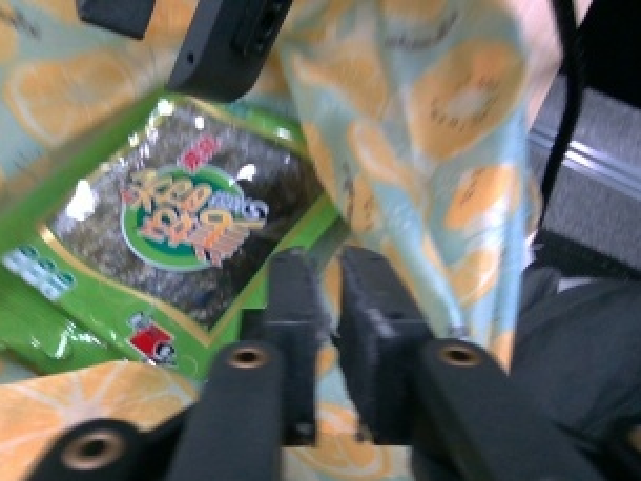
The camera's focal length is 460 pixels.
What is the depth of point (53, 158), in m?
0.176
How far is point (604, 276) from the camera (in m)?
0.388
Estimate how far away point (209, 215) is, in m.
0.181
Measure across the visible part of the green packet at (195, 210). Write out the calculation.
Actual span ≈ 14.0 cm
Opposite edges: (29, 362), (292, 123)
Span in the image = √((292 − 29)² + (362 − 123)²) = 355 px
